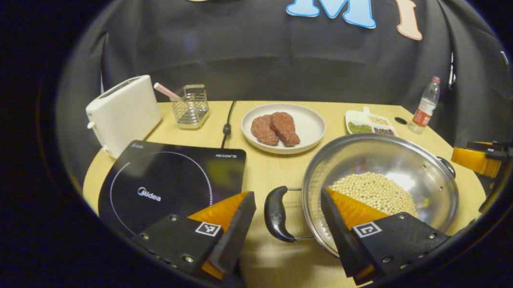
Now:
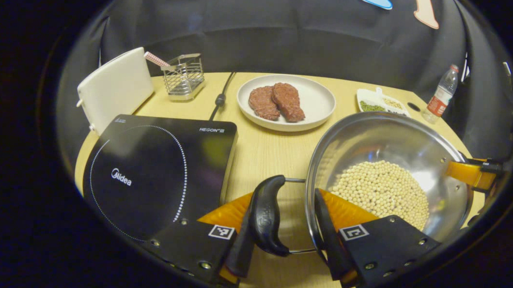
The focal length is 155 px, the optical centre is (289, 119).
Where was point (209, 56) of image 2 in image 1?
[210, 85]
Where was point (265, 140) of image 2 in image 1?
[268, 162]
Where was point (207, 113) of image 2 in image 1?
[216, 141]
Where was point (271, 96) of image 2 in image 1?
[270, 124]
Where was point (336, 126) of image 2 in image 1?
[327, 146]
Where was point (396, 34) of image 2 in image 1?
[381, 53]
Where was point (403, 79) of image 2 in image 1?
[389, 94]
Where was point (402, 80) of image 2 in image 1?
[389, 96]
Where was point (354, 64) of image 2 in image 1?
[342, 86]
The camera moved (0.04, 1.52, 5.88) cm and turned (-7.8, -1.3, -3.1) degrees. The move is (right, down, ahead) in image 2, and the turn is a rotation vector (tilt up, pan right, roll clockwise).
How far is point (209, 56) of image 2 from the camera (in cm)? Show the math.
In image 1: (210, 85)
Lens distortion: too large to triangulate
Depth by eye ≈ 45.4 cm
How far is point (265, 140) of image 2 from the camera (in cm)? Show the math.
In image 1: (268, 162)
Lens distortion: too large to triangulate
Depth by eye ≈ 26.0 cm
